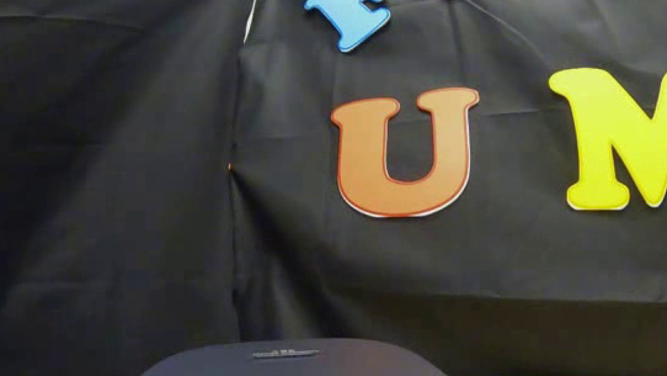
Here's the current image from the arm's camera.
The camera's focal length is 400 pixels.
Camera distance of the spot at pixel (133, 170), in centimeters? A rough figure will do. 82 cm
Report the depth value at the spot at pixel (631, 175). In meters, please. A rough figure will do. 0.51 m
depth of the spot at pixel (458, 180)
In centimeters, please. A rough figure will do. 69 cm
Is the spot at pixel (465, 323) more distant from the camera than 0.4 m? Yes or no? yes
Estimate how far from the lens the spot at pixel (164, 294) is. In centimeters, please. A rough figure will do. 80 cm
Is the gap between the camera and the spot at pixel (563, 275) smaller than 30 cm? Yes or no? no
